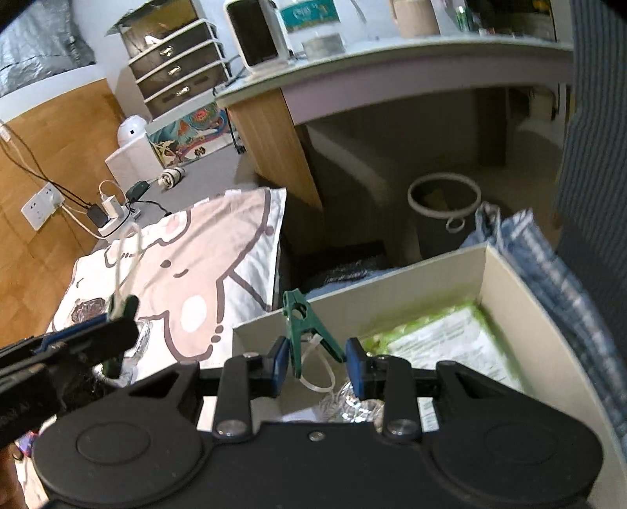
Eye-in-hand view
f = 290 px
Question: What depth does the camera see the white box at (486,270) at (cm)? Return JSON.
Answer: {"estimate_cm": 26.4}

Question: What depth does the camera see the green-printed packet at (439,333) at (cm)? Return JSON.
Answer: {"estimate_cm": 25.7}

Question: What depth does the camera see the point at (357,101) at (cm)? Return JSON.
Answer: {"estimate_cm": 57.4}

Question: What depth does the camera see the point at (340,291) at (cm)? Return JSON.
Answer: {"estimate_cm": 26.3}

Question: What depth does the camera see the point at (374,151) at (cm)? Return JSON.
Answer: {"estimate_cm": 135.9}

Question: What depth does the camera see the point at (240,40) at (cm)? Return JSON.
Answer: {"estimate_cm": 47.5}

